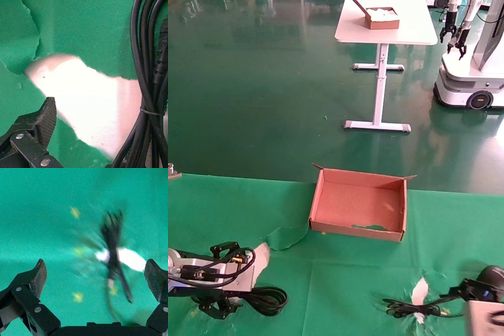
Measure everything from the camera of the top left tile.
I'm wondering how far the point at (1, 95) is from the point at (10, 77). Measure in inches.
1.1

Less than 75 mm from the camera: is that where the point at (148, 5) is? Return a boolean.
false

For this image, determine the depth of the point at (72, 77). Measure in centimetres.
20.9

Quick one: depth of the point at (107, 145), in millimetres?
205

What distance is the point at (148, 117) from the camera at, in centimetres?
15.1

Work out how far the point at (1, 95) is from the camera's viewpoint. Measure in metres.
0.258

